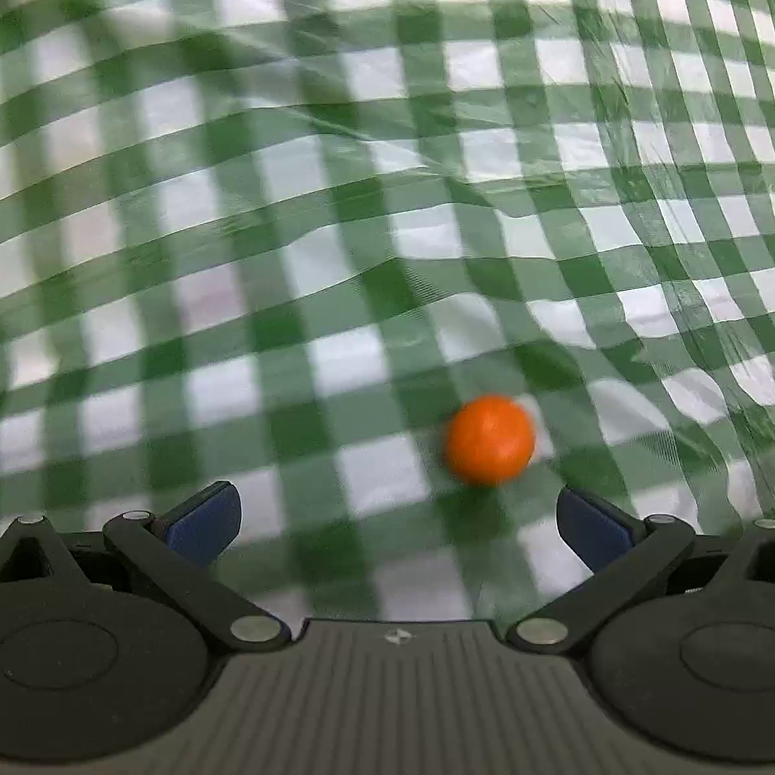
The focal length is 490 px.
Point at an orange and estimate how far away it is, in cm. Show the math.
Location: (490, 438)
Opposite edges: (489, 395), (489, 484)
Span in the image = 484 - 395 = 89 px
Physical span ≈ 3.5 cm
Depth = focal length × physical span / span in the image = 490 × 3.5 / 89 = 19.3 cm
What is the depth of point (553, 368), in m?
0.212
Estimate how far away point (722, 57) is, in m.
0.259
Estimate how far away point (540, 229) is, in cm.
25.7
